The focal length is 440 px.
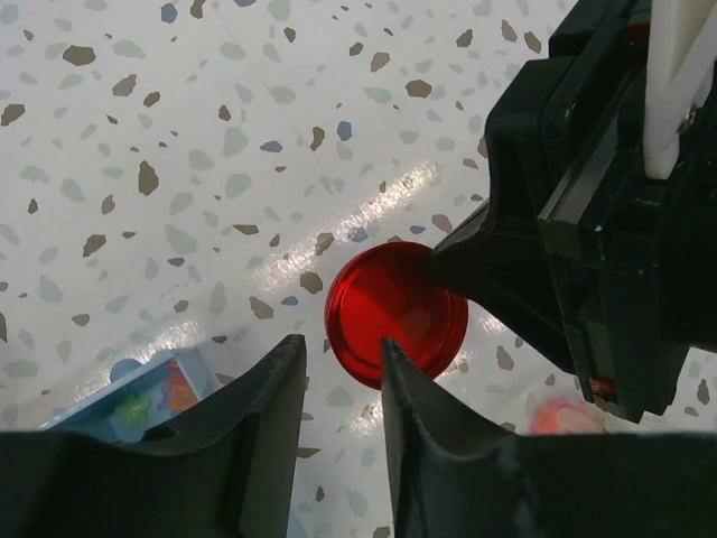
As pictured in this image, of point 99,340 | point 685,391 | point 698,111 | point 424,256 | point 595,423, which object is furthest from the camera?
point 685,391

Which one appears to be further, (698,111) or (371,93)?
(371,93)

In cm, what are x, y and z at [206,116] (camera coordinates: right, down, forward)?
(-11.8, -11.6, 32.2)

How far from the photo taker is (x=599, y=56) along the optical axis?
0.269 ft

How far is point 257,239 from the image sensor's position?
1.047 ft

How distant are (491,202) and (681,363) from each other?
0.068 meters

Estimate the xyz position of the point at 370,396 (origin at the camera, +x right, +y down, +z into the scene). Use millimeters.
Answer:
(1, 27, 96)

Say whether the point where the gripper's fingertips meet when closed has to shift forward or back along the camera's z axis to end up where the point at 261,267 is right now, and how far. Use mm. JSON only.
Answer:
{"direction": "forward", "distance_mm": 170}

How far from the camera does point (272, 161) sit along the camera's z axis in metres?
0.326

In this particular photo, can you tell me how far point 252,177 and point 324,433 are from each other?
19.3cm

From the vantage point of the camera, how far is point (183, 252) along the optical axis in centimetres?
31.1

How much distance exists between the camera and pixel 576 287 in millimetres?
104

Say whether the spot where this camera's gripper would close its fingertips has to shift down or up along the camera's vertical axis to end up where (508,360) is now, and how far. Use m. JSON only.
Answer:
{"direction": "down", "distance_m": 0.044}

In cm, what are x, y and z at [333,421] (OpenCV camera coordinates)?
(-2.3, 10.8, 31.4)

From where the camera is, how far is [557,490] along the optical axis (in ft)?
0.105

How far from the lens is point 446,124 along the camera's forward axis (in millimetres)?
350

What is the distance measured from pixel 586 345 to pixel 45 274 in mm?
332

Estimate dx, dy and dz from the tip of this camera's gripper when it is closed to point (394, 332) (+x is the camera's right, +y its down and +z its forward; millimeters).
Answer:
(21, 2, 48)

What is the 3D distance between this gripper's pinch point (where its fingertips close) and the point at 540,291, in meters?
0.068

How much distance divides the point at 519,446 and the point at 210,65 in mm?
361

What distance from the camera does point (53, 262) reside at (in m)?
0.297

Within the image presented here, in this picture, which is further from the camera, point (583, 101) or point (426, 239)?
point (426, 239)

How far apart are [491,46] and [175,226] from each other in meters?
0.293

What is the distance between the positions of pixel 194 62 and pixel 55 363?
0.236m

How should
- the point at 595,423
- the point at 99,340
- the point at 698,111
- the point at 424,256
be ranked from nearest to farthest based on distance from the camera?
the point at 698,111
the point at 424,256
the point at 99,340
the point at 595,423

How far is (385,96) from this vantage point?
1.131 ft

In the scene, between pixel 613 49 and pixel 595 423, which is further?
pixel 595 423
